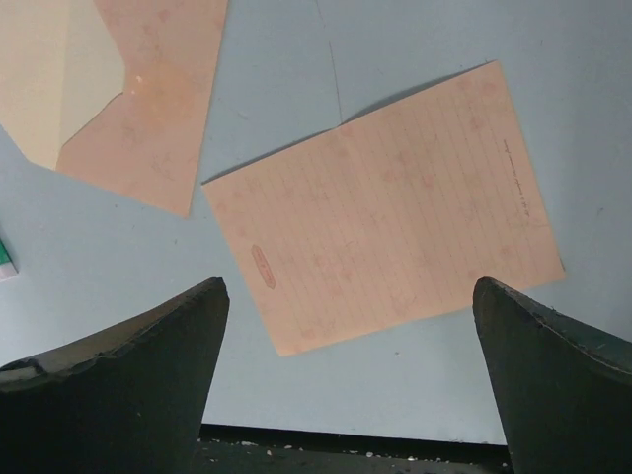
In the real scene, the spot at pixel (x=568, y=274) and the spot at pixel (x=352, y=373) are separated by 16cm, point to point.
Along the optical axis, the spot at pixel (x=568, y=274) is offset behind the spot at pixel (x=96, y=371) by 18cm.
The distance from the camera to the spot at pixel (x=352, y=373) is 31cm.
